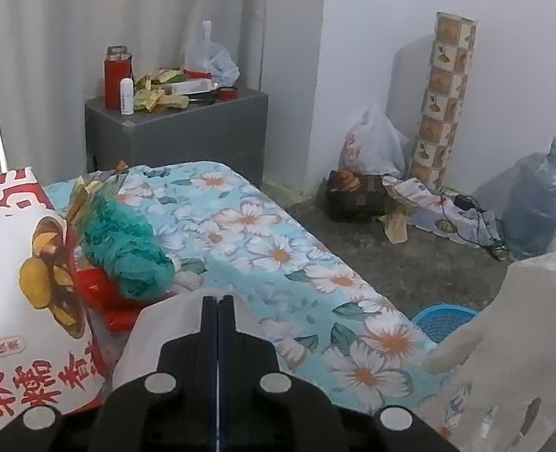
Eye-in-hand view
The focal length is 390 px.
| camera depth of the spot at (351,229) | 136.8 centimeters. |
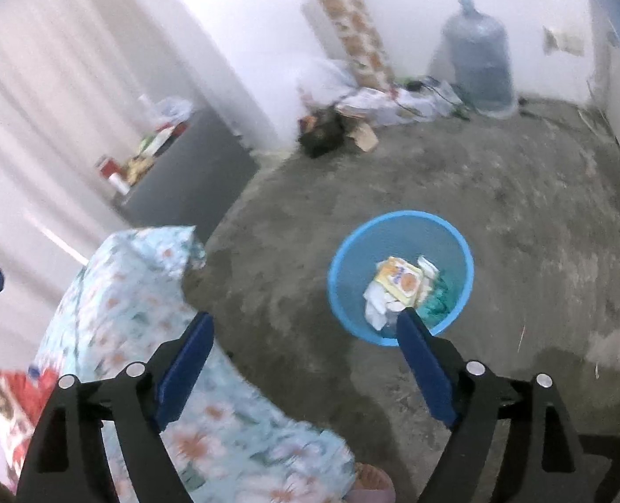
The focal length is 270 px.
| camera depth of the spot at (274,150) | 127.8 centimeters. |
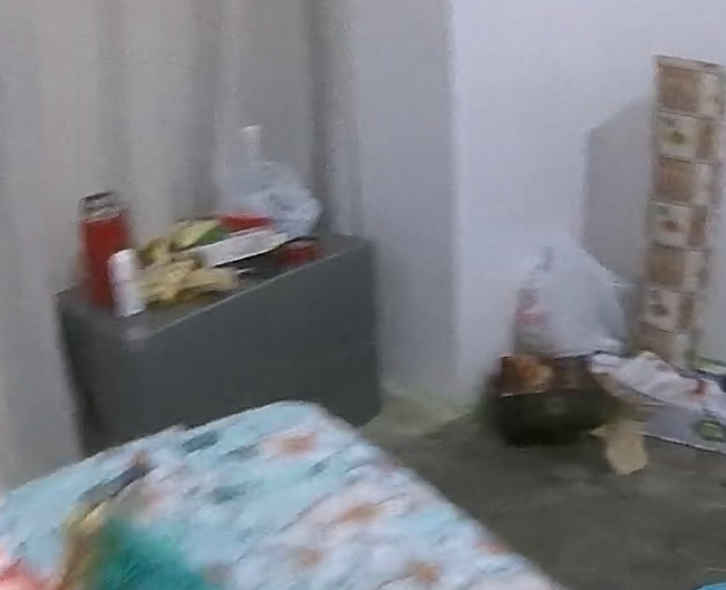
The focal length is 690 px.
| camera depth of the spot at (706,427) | 131.5 centimeters. |
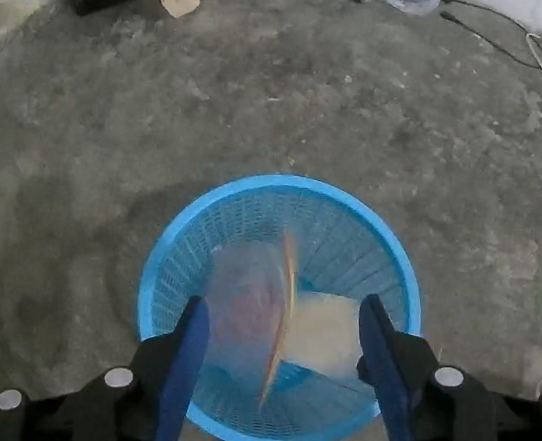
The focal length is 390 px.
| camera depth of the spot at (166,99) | 64.1 centimeters. |
